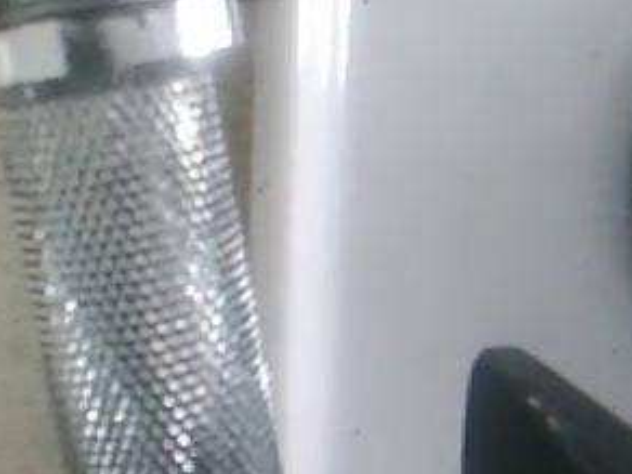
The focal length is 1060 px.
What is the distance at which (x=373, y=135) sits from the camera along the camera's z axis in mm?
179

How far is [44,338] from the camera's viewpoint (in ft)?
0.373

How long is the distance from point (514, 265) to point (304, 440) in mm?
47

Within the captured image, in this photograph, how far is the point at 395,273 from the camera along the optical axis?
0.181m

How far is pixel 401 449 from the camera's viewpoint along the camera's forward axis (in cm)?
18.4

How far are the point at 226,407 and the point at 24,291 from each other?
2.32 inches

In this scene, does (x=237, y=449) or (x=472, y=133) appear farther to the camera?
(x=472, y=133)

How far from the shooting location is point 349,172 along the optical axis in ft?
0.583

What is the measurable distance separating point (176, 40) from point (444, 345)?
0.311ft

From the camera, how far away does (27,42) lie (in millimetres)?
102

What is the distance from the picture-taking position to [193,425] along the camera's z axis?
4.43 inches

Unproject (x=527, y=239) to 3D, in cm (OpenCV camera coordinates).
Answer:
(3.6, 0.0, 18.9)

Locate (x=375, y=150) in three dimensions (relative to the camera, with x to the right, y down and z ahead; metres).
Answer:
(0.010, -0.014, 0.179)

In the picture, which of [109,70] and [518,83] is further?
[518,83]

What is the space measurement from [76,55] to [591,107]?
0.114 metres

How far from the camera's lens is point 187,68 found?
10.9cm

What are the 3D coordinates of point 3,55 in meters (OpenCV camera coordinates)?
(-0.031, -0.018, 0.102)

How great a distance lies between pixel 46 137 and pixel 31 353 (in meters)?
0.064

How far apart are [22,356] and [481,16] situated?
95 millimetres

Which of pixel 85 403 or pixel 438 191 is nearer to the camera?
pixel 85 403

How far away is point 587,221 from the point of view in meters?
0.192
